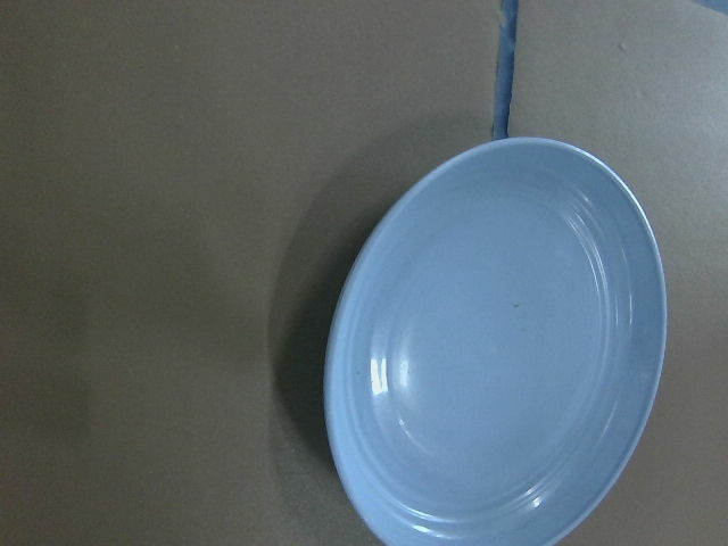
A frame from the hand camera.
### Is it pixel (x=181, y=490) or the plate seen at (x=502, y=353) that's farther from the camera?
the plate seen at (x=502, y=353)

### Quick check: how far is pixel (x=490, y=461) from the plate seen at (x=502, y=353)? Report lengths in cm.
approx. 5.6 cm

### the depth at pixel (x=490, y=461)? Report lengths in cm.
approx. 27.0 cm

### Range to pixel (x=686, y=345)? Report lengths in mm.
approx. 346 mm

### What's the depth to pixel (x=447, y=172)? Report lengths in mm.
approx. 213 mm

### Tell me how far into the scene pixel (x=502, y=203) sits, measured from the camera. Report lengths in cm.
approx. 25.4 cm

